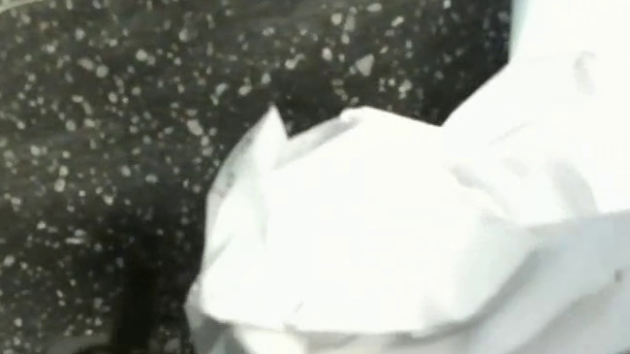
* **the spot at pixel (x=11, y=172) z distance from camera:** 14 cm
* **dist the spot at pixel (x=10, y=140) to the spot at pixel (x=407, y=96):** 8 cm
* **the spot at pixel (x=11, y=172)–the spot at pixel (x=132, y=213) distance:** 3 cm
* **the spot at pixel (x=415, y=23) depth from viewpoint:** 15 cm
